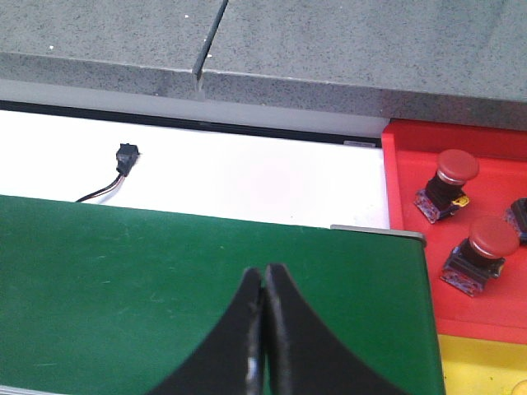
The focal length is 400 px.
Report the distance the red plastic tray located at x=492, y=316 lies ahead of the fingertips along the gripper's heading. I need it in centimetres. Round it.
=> roughly 20 cm
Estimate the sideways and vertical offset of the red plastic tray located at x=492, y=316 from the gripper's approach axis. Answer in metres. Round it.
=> right: 0.20 m / down: 0.16 m
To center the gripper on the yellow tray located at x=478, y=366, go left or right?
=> right
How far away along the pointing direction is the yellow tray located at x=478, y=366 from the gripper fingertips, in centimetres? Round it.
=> roughly 17 cm
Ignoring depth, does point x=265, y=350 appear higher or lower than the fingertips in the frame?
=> lower
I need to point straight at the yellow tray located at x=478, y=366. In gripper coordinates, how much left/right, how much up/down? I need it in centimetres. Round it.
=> right: 17 cm / down: 18 cm
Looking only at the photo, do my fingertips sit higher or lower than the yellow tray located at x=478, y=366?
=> higher
